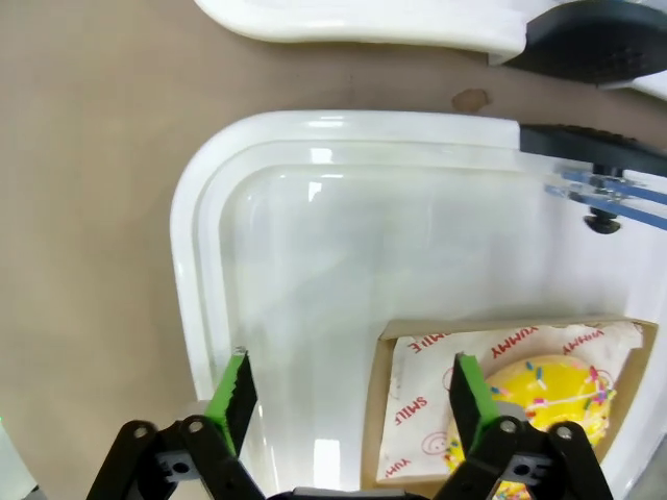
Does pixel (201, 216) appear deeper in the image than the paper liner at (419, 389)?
no

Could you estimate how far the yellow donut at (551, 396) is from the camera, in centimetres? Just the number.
14.0

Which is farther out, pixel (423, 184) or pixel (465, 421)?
pixel (423, 184)

